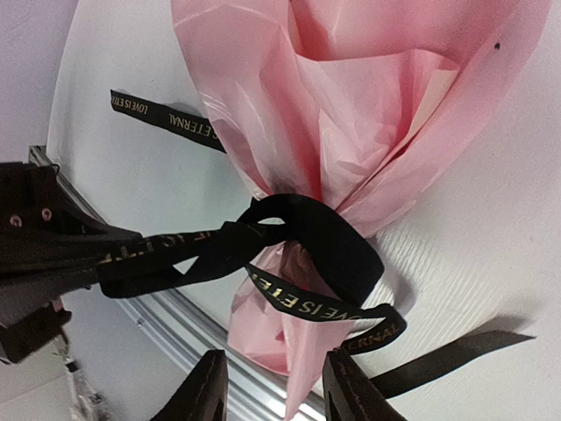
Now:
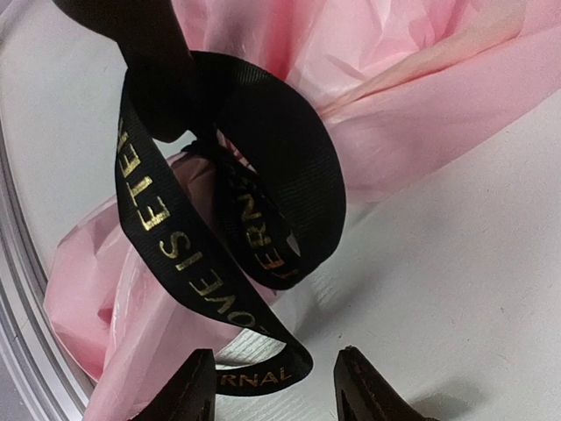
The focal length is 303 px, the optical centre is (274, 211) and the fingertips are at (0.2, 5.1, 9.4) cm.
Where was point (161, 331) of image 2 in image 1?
[316, 334]
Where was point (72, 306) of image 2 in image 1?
[256, 340]
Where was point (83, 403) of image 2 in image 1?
[278, 392]
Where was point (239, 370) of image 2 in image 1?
[367, 333]
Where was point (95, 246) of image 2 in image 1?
[260, 308]
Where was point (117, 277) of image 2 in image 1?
[280, 319]
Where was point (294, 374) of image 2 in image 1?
[400, 327]
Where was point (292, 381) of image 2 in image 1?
[399, 332]
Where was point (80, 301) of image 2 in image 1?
[261, 336]
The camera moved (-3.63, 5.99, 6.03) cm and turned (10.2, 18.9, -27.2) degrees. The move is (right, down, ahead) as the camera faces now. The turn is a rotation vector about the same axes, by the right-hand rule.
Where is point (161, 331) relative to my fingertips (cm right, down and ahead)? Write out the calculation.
Same point in image 1: (316, 334)
Lens distortion: too large to triangulate
Depth by eye ~ 9.1 cm
Right of the camera ~ -3.8 cm
Down from the camera ~ 4.0 cm
Offset = (right, down, depth) - fingertips = (-3.8, 4.0, 9.1) - (0.2, 5.1, 9.4) = (-4.0, -1.1, -0.3) cm
If I closed now, would that point be between the fingertips? maybe
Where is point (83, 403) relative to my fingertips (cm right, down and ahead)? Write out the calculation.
Same point in image 1: (278, 392)
Lens distortion: too large to triangulate
Depth by eye ~ 14.9 cm
Right of the camera ~ -13.0 cm
Down from the camera ~ 13.1 cm
Offset = (right, down, depth) - fingertips = (-13.0, 13.1, 14.9) - (0.2, 5.1, 9.4) = (-13.2, 8.0, 5.5) cm
If I closed now, would that point be between the fingertips? no
